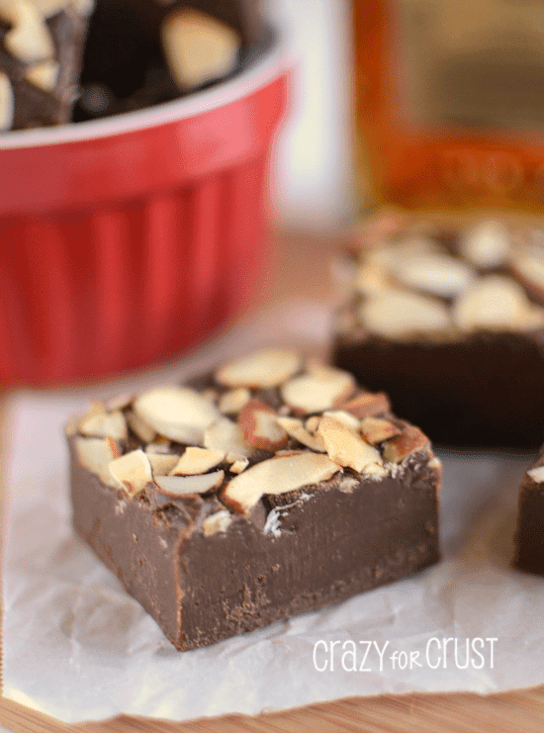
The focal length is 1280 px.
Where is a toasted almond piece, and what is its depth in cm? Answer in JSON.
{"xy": [277, 478], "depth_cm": 13.6}
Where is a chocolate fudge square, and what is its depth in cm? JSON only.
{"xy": [253, 494], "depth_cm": 13.4}
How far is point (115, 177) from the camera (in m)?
0.162
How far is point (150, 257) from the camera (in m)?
0.174
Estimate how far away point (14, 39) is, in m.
0.153
